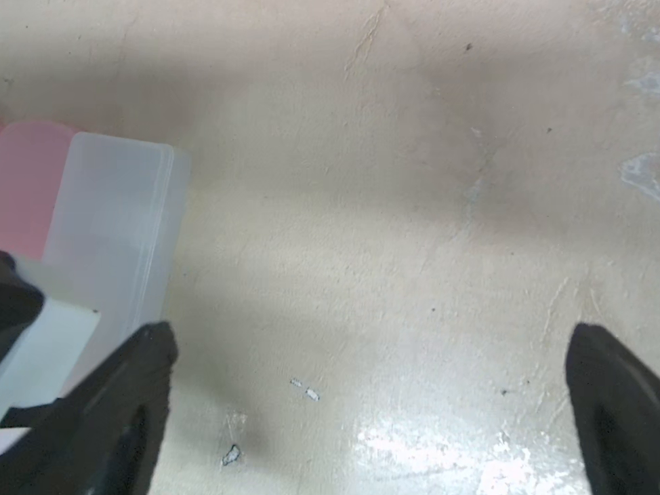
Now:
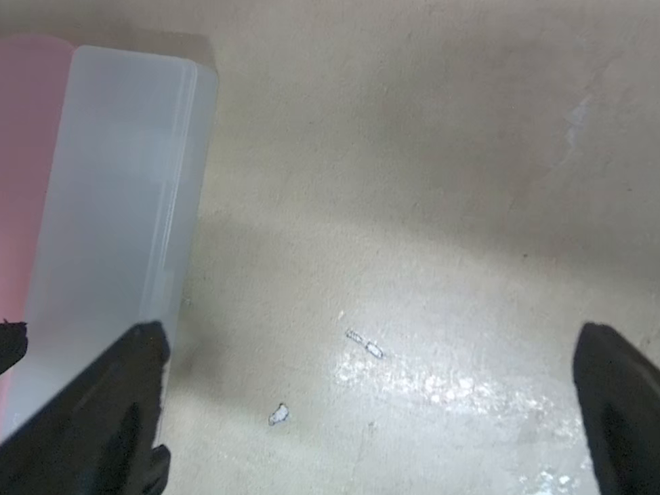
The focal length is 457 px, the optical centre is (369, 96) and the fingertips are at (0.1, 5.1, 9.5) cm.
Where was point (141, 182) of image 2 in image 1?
[124, 248]
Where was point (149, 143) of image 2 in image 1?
[132, 215]
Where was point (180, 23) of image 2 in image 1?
[162, 111]
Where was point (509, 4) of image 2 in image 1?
[422, 101]
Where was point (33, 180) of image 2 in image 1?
[31, 247]
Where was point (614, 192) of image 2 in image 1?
[501, 256]
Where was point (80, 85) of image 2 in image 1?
[77, 165]
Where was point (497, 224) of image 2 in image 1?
[412, 283]
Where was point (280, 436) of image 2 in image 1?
[232, 475]
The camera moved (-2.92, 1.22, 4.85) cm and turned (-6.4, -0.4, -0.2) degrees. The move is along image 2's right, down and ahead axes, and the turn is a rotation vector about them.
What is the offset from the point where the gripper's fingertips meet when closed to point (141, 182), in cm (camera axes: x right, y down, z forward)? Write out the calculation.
Same point in image 1: (124, 248)
Lens distortion: small, but non-square pixels can throw off triangulation
Depth ≈ 21.9 cm
Right of the camera ≈ -10.9 cm
Down from the camera ≈ 3.8 cm
Offset = (right, down, depth) - fingertips = (-10.9, 3.8, 21.9) - (0.1, 5.1, 9.5) = (-11.0, -1.3, 12.4) cm
Between the fingers? no
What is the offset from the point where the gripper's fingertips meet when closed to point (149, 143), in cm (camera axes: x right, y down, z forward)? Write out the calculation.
Same point in image 1: (132, 215)
Lens distortion: small, but non-square pixels can throw off triangulation
Depth ≈ 21.9 cm
Right of the camera ≈ -10.6 cm
Down from the camera ≈ 2.1 cm
Offset = (right, down, depth) - fingertips = (-10.6, 2.1, 21.9) - (0.1, 5.1, 9.5) = (-10.7, -3.0, 12.4) cm
Between the fingers? no
